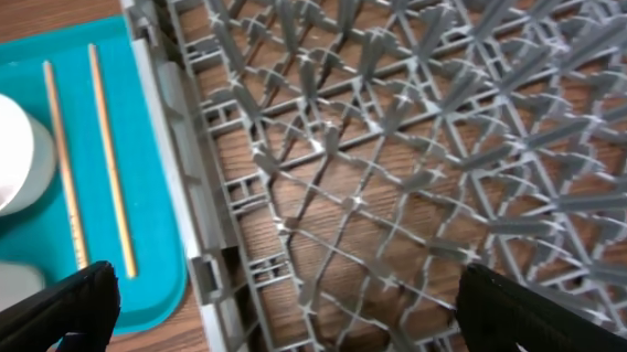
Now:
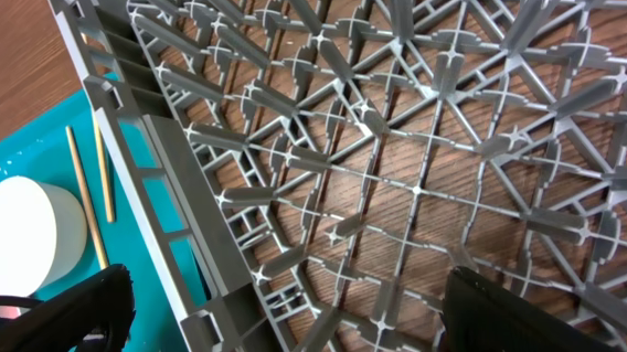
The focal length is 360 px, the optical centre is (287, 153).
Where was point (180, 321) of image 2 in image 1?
[191, 258]
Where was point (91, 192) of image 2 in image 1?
[67, 130]
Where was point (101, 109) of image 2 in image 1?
[140, 40]
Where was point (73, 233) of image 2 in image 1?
[44, 166]
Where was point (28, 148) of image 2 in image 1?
out of view
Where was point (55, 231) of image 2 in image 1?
[29, 158]
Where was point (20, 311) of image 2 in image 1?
out of view
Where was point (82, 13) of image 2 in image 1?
out of view
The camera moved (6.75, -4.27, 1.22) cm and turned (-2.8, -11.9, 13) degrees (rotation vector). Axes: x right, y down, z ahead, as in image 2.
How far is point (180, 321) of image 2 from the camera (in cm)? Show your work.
In image 1: (191, 258)
Lens distortion: small
Without the rotation = (191, 258) rotated by (2.8, 11.9, -13) degrees = (291, 247)
Parallax in x = 291 - 180 = 111 px
Pixels from centre = 291 - 287 = 4 px
Depth = (focal length × move right - pixels from centre × move ahead) / parallax = (360 × 6.75 - 4 × 1.22) / 111 = (2430 - 4.88) / 111 = 2425.12 / 111 = 21.8 cm
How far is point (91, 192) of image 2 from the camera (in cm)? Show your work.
In image 1: (67, 130)
Lens distortion: small
Without the rotation = (67, 130) rotated by (2.8, 11.9, -13) degrees = (157, 153)
Parallax in x = 157 - 91 = 66 px
Pixels from centre = 157 - 287 = -130 px
Depth = (focal length × move right - pixels from centre × move ahead) / parallax = (360 × 6.75 - (-130) × 1.22) / 66 = (2430 - (-158.6)) / 66 = 2588.6 / 66 = 39.2 cm
